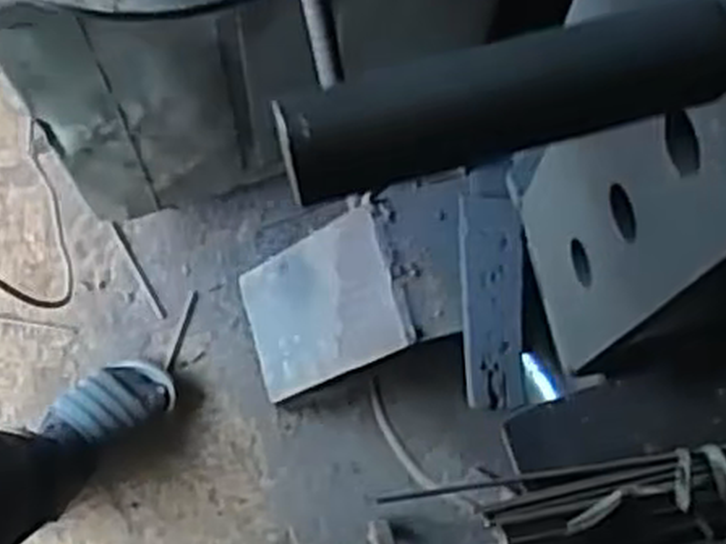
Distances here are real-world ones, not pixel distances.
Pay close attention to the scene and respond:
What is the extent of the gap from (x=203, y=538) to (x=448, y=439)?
0.307 m

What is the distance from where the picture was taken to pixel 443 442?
3.765 feet

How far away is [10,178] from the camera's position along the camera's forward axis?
1.277 m

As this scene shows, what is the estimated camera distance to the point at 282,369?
109.0 cm

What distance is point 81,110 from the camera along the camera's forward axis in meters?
0.950

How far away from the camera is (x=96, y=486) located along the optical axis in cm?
116.5

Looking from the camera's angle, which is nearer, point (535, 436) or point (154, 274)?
point (535, 436)

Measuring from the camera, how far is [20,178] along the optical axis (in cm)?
127.8

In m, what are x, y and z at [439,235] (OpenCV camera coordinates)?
(0.075, -0.036, 0.993)

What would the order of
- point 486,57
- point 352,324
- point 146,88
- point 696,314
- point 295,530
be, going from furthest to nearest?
1. point 295,530
2. point 352,324
3. point 146,88
4. point 696,314
5. point 486,57

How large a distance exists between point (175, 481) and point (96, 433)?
10.9cm

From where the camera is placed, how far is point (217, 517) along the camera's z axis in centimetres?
116.4

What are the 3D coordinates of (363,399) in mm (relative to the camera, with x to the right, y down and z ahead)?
(1, 149, 1178)

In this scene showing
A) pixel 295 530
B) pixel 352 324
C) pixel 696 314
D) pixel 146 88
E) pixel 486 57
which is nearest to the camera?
pixel 486 57

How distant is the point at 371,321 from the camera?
1.011 meters

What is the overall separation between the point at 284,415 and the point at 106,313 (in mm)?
255

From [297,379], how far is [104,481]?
0.282 meters

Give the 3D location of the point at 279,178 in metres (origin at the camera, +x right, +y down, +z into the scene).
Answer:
(-0.102, -0.114, 1.236)

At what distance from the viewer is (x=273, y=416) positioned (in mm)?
1189

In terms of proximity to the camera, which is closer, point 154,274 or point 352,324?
point 352,324

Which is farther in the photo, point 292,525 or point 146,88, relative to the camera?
point 292,525

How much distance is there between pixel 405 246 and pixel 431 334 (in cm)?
9.0

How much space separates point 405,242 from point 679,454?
339 mm
